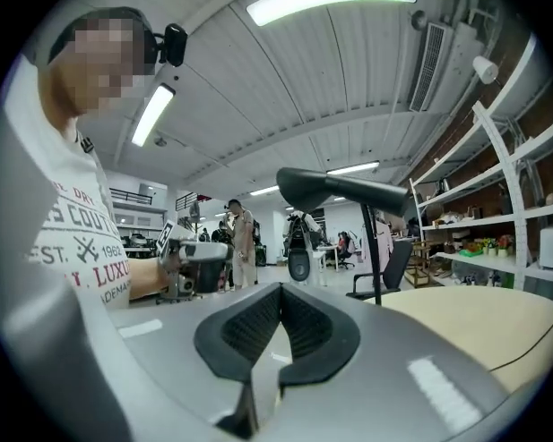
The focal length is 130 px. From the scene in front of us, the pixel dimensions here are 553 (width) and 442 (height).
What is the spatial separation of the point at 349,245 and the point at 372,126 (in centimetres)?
323.8

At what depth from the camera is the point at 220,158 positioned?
106.49 inches

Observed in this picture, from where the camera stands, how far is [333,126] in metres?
1.695

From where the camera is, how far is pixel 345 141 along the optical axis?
2.311 metres

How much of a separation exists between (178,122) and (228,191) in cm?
314.6

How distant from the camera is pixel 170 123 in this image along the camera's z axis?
4.884 ft

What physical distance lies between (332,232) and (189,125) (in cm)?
469.2

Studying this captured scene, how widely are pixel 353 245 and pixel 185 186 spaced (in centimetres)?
524.8

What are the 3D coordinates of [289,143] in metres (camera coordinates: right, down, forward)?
(0.252, -1.506, 2.388)

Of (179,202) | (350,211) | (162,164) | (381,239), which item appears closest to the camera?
(381,239)

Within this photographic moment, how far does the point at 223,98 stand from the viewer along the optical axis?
1.329 m

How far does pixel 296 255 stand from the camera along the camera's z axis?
6.344 feet

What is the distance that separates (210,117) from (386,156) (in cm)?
397.1

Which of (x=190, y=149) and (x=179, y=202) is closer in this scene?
(x=190, y=149)

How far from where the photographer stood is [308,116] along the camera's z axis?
1.741 metres

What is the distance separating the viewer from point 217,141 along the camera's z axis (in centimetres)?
216.4

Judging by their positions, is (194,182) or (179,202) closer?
(194,182)

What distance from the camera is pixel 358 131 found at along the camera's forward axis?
1.960 m

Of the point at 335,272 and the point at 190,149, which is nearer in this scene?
the point at 190,149

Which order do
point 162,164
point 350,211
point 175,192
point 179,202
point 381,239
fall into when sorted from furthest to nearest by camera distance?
point 179,202 → point 350,211 → point 175,192 → point 162,164 → point 381,239

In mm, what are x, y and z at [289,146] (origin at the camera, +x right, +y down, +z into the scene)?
(242, -1496, 2472)

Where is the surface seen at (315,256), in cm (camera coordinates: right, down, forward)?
(65.6, 59.5, 216.0)

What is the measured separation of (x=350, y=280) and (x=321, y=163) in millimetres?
2991
